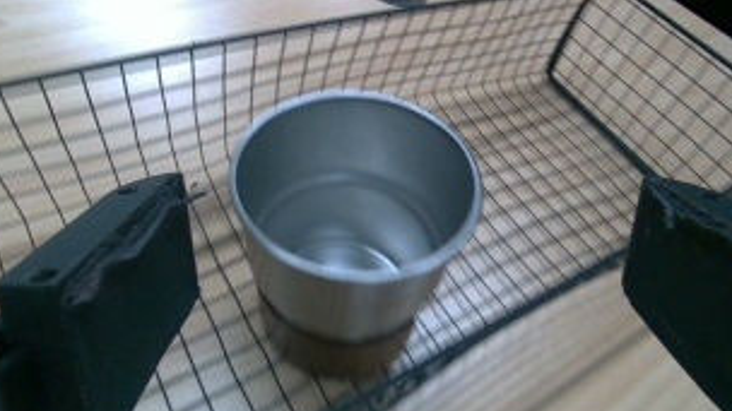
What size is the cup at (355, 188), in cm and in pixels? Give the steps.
Physical size ≈ 8.5 cm
Edge pixels: (277, 310), (410, 103)
Size in pixels = √((410 − 277)² + (310 − 103)²) = 246 px
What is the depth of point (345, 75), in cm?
32.8
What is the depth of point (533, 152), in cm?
31.1
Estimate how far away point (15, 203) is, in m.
0.23
